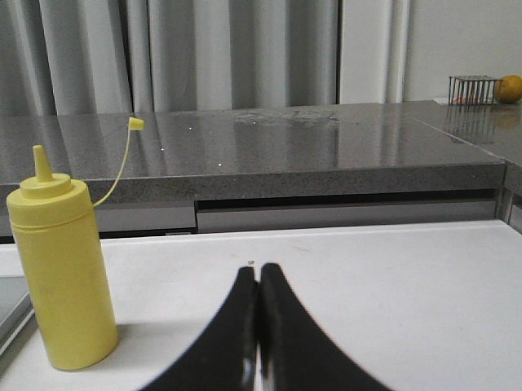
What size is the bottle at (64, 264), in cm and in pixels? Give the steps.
Actual size ~ 19.7 cm
Edge pixels: (33, 150), (92, 364)
Apparent size = sqrt((92 - 33)**2 + (364 - 150)**2) = 222 px
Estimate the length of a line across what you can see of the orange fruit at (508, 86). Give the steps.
Actual size ~ 6.8 cm
Edge pixels: (508, 76), (508, 103)
Apparent size = 103 - 76 = 27 px
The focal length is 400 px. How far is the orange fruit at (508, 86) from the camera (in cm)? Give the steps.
Depth = focal length * actual size / apparent size = 400 * 6.8 / 27 = 100.7 cm
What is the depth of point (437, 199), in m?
0.629
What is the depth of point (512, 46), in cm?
112.7
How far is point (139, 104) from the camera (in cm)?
115.0
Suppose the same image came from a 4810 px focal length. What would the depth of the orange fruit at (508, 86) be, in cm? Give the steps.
Depth = focal length * actual size / apparent size = 4810 * 6.8 / 27 = 1211.4 cm
